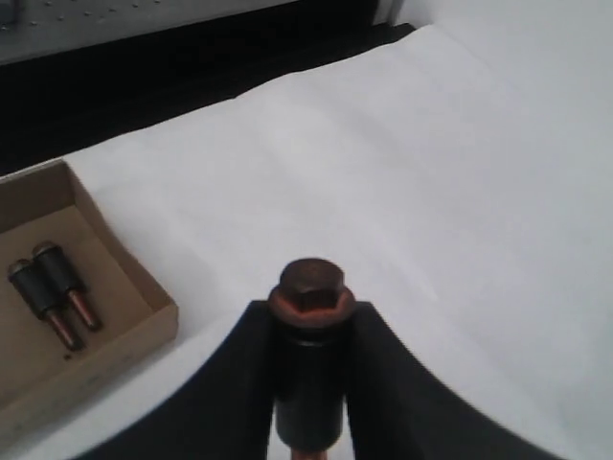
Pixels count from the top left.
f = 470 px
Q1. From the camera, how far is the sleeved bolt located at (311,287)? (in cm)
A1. That's 9.7 centimeters.

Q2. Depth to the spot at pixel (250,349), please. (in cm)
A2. Maybe 9.0 centimeters.

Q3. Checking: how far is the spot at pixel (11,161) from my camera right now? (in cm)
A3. Approximately 42.5 centimeters.

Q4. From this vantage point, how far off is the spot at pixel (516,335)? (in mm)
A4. 426 millimeters from the camera.

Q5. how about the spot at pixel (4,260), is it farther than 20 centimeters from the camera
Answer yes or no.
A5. Yes.

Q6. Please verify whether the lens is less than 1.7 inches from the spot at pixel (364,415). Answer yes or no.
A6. No.

